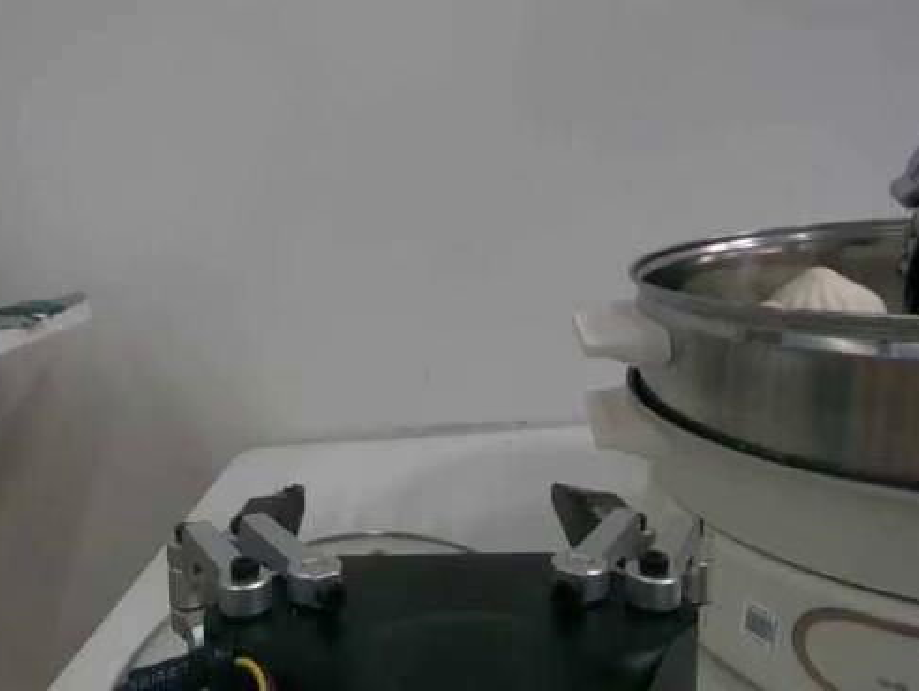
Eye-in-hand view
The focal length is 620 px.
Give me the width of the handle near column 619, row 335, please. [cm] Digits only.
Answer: 4.9
